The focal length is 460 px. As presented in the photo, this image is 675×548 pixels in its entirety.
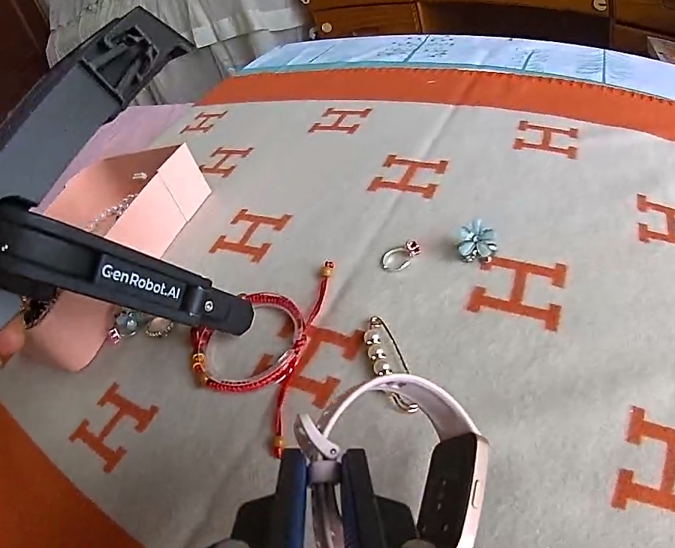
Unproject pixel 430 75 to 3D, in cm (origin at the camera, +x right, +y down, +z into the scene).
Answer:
(9.0, -19.5, 41.2)

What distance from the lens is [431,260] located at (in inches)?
9.52

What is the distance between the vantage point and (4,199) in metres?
0.111

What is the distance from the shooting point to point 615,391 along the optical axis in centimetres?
16.5

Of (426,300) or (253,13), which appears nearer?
(426,300)

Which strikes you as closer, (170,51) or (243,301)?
(170,51)

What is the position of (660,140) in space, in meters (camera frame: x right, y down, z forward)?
(0.242, -0.111, 0.275)

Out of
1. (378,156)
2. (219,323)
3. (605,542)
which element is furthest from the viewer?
(378,156)

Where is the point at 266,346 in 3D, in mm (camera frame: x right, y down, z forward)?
(-36, 36, 229)

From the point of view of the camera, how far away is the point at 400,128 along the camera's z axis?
0.349 meters

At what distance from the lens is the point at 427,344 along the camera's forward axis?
0.206 meters

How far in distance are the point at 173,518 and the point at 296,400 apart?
0.079 meters

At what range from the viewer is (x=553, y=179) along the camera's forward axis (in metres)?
0.267

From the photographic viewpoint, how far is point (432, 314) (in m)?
0.217

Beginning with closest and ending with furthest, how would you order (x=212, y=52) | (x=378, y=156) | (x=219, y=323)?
1. (x=219, y=323)
2. (x=378, y=156)
3. (x=212, y=52)

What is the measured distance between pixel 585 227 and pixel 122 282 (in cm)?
23.1

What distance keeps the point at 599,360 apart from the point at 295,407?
139 millimetres

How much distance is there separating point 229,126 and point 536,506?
0.419 m

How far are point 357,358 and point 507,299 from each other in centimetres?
7.9

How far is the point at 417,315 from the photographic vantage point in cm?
21.9

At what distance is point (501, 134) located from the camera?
31.3 cm

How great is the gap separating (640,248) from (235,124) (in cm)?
37.2

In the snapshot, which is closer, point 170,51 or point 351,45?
point 170,51
